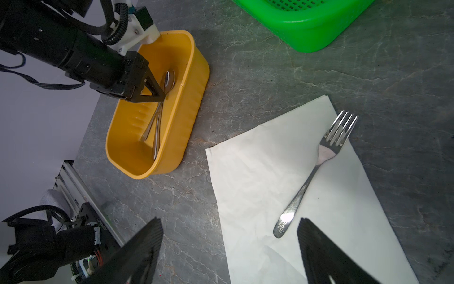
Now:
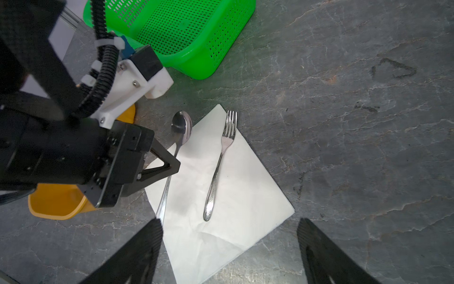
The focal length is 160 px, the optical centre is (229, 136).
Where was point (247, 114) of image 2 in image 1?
[371, 122]
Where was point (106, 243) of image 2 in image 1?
[165, 205]
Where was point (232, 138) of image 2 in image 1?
[336, 149]
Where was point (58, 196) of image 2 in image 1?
[129, 145]
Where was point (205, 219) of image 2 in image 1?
[275, 235]
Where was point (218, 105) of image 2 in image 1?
[325, 96]
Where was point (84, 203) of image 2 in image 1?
[154, 168]
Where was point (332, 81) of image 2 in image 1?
out of view
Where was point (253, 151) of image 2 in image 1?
[367, 180]
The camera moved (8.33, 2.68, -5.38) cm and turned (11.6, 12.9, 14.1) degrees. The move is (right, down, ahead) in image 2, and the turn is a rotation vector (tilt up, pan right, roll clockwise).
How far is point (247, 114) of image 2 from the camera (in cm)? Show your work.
In image 1: (371, 122)
Lens distortion: small
Corrected for the turn = (371, 122) rotated by (-11.6, -12.9, -14.1) degrees = (313, 129)
Parallax in x = 313 − 247 = 66 px
Pixels from centre = 313 − 229 = 84 px
Depth = (focal length × move right − pixels from centre × move ahead) ÷ parallax = (160 × 8.33 − 84 × (-5.38)) ÷ 66 = (1332.8 − (-451.92)) ÷ 66 = 1784.72 ÷ 66 = 27.0 cm
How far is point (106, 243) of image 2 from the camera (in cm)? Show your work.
In image 1: (165, 205)
Lens distortion: small, but non-square pixels can throw off triangulation
Depth ≈ 29.0 cm
